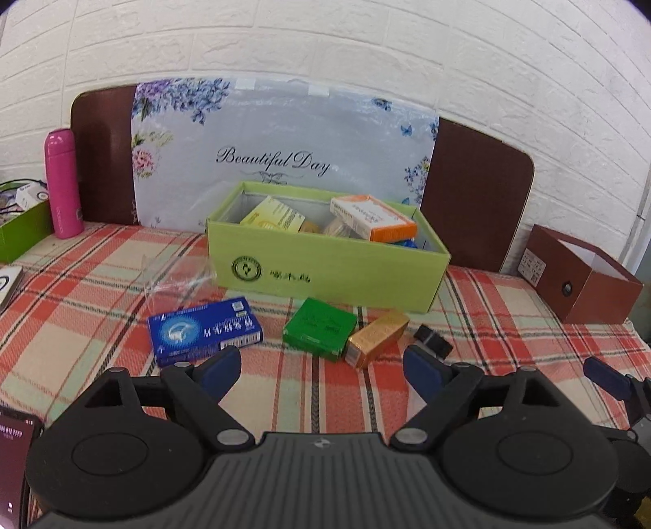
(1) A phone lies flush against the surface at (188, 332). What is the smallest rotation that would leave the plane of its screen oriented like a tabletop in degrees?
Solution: 2 deg
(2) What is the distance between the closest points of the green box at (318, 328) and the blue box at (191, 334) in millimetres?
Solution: 22 millimetres
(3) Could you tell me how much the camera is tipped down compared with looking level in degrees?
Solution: 31 deg
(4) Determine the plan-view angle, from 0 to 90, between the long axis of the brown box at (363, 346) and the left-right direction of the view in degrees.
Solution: 44 deg
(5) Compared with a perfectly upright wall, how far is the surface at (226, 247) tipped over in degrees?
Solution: 0 deg
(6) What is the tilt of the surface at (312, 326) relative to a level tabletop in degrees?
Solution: 1 deg
